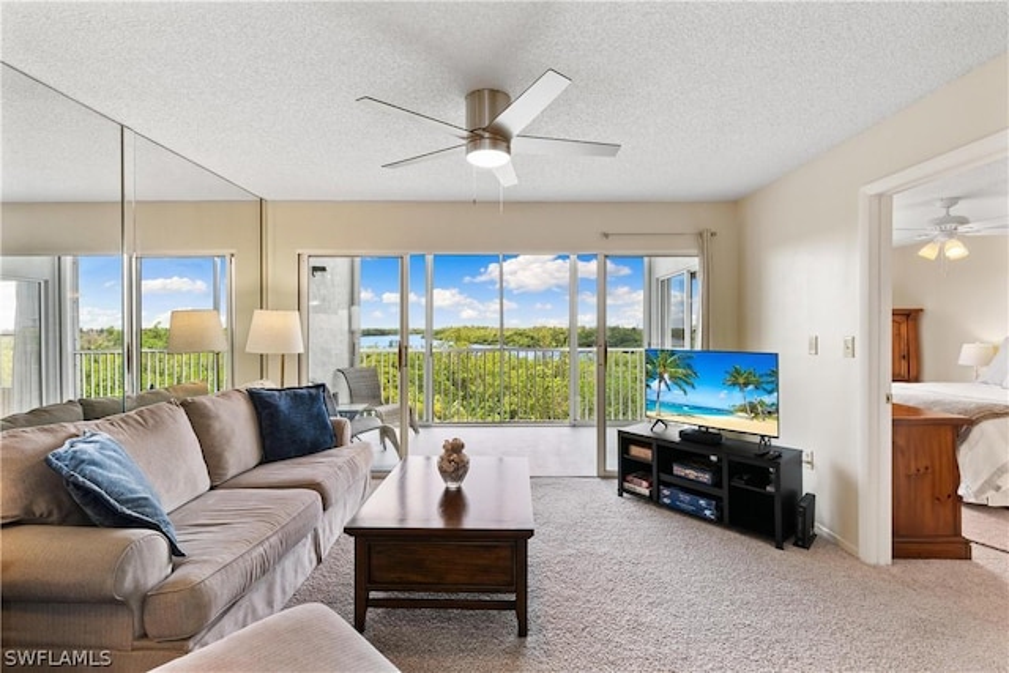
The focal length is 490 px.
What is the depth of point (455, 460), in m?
2.494
